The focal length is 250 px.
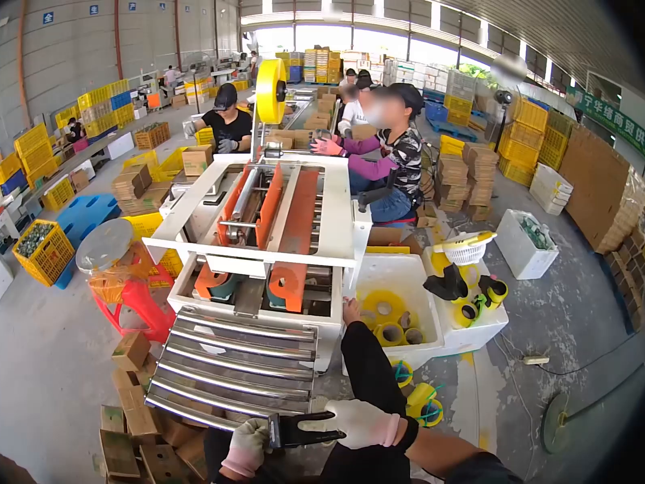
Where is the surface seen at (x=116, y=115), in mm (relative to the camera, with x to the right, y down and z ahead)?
(-4377, -2717, 3376)

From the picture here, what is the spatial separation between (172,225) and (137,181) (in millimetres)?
1283

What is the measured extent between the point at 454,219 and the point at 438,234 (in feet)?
1.37

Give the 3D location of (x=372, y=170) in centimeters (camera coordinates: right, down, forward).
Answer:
(26.4, -37.3, 124.0)

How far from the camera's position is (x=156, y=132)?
3276mm

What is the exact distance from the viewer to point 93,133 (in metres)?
3.16

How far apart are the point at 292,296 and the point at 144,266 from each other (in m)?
0.74

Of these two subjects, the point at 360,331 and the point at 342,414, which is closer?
the point at 342,414

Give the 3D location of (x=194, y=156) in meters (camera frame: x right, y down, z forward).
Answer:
(-0.821, -0.555, 1.370)

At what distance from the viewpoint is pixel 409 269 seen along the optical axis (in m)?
1.15

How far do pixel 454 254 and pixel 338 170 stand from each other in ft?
2.17

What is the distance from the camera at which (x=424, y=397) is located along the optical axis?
872mm

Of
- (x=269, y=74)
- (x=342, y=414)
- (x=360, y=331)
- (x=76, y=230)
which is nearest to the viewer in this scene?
(x=342, y=414)

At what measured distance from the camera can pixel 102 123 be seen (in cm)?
321.8

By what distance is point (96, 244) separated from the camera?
0.72 meters

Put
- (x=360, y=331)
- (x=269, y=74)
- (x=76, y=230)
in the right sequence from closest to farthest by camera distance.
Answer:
1. (x=269, y=74)
2. (x=360, y=331)
3. (x=76, y=230)

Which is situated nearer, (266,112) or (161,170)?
(266,112)

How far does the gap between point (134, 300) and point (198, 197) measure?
0.58 meters

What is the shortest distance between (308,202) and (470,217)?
1.98 m

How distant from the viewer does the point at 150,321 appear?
90.2cm

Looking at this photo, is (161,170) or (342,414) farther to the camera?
(161,170)

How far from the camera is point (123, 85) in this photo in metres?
3.65

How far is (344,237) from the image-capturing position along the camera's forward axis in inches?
23.73
